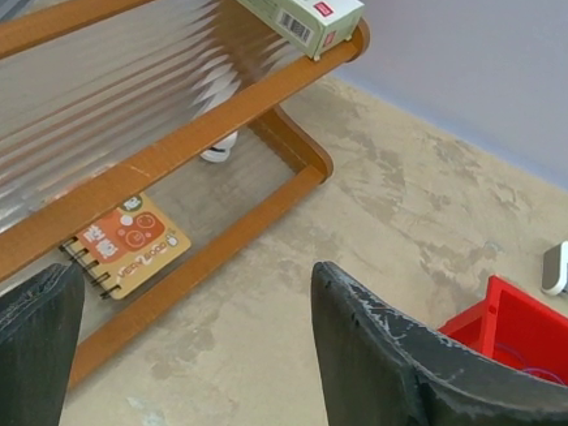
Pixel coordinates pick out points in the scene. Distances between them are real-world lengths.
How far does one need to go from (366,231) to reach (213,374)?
21.9cm

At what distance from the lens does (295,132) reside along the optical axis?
0.550 metres

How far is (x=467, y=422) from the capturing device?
0.199 feet

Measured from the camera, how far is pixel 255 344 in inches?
18.13

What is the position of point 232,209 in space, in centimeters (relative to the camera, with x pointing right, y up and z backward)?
(-4.9, 0.4, -51.8)

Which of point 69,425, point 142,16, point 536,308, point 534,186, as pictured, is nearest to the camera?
point 69,425

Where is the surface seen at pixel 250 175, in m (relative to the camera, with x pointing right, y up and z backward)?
(-0.033, 0.037, -0.546)

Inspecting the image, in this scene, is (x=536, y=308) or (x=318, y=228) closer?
(x=536, y=308)

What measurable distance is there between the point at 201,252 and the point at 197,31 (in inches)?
7.05

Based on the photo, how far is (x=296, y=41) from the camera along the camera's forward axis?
0.414m

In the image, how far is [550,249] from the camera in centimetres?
65.9

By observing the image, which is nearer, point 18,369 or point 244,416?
point 18,369

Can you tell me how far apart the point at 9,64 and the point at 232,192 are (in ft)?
0.769

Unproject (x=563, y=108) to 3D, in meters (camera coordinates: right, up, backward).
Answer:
(0.309, 0.117, -0.650)

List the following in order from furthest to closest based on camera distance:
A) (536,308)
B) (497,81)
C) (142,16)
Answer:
(497,81), (536,308), (142,16)

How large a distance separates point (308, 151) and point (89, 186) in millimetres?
290

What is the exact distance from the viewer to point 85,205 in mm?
289

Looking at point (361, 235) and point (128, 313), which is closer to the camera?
point (128, 313)

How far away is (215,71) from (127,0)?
143mm

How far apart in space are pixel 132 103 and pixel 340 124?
0.799 feet

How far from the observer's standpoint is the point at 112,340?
39.1 cm

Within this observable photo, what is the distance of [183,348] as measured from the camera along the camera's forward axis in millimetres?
434

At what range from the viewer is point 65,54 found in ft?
1.651
